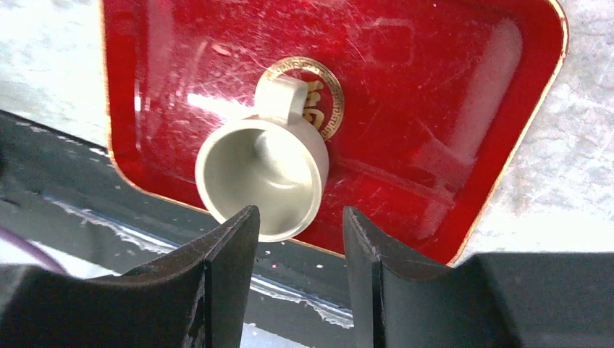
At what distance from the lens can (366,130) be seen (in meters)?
0.192

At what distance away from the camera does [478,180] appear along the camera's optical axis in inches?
7.12

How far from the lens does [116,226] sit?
10.38 inches

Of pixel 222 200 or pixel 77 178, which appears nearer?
pixel 222 200

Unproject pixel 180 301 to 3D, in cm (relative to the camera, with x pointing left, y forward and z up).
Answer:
(2.6, 6.1, -2.5)

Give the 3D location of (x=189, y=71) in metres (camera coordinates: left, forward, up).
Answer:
(0.079, 0.200, 0.064)

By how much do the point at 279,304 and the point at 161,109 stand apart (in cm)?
17.6

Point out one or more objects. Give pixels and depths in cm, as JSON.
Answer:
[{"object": "grey-olive cup", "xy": [261, 187], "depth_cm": 19.9}, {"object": "red tray", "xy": [449, 109], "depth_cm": 17.8}]

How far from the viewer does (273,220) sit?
0.181 meters

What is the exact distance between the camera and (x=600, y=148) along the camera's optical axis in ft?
0.560

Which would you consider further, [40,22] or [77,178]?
[77,178]

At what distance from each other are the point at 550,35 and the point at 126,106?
245 millimetres

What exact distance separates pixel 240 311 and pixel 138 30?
7.20 inches

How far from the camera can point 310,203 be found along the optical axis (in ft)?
0.537

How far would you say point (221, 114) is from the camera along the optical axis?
20.7 cm

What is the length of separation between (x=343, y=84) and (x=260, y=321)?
21.0cm

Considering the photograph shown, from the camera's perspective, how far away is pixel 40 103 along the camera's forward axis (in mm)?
236

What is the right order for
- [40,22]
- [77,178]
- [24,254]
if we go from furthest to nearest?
[24,254] → [77,178] → [40,22]
